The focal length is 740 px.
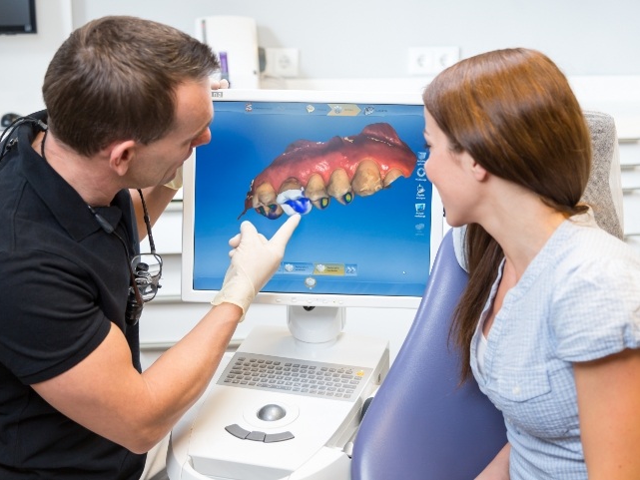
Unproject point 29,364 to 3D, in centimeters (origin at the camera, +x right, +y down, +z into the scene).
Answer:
(-40, 17, 101)

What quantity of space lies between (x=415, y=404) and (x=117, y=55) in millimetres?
727

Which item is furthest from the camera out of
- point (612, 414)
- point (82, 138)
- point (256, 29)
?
point (256, 29)

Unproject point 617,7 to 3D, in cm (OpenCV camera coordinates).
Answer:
(106, -83, 262)

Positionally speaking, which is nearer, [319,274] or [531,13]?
[319,274]

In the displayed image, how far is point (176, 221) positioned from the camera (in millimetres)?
2181

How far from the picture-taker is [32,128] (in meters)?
1.18

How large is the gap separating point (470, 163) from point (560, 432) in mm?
388

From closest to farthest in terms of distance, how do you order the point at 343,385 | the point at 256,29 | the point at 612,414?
the point at 612,414 < the point at 343,385 < the point at 256,29

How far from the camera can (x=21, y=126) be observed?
1181 mm

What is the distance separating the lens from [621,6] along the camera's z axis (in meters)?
2.62

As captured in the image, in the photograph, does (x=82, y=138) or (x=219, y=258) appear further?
(x=219, y=258)

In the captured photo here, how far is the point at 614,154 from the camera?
4.06 ft

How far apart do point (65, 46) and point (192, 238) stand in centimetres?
42

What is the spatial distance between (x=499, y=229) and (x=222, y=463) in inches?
22.3

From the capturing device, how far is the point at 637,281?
89 cm

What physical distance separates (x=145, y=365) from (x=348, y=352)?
1074 millimetres

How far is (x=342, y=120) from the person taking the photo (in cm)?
131

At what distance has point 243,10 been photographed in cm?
257

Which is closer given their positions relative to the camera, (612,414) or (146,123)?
(612,414)

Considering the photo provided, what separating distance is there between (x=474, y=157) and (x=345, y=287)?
45 centimetres

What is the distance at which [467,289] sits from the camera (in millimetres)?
1244

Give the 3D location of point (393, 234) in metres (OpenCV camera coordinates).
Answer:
(0.13, -0.01, 1.34)
